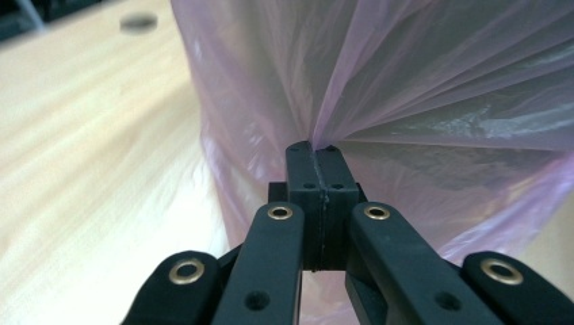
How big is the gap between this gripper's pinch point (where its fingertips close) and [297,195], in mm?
29

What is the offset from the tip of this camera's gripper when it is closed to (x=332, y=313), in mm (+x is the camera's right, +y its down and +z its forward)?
(17, 79, 55)

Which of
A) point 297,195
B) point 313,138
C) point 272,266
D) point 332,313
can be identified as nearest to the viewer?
point 272,266

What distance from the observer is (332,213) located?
0.281ft

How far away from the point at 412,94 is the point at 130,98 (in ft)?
0.901

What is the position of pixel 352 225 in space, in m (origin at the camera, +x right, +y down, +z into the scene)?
(0.017, 0.016, 0.076)

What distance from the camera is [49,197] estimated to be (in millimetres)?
213

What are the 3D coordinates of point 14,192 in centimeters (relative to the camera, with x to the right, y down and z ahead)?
(-20.0, 2.2, 21.4)

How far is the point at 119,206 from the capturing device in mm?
210

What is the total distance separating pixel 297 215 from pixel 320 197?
13 mm

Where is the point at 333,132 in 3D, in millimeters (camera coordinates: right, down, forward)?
(20, -13, 125)

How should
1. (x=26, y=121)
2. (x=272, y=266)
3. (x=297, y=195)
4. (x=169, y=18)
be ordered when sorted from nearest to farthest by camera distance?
(x=272, y=266), (x=297, y=195), (x=26, y=121), (x=169, y=18)

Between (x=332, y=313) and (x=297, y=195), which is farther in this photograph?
(x=332, y=313)

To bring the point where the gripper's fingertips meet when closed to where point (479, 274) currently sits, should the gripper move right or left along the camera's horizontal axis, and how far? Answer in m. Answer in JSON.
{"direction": "right", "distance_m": 0.028}

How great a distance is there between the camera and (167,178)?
229 millimetres

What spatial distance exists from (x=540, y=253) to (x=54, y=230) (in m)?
0.332

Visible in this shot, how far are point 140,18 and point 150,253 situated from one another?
35.9cm

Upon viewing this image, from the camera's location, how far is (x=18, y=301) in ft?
0.551

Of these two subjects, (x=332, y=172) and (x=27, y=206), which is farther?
(x=27, y=206)

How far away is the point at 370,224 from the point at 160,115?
0.253m

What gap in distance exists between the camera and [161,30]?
1.265 ft

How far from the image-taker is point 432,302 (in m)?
0.050

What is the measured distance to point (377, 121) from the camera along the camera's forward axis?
0.397 ft

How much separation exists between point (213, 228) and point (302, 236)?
0.148 metres

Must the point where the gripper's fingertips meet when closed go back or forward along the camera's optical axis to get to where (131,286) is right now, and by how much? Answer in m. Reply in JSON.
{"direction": "forward", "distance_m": 0.062}

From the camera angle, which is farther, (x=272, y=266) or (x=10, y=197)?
(x=10, y=197)

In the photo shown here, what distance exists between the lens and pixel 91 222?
201mm
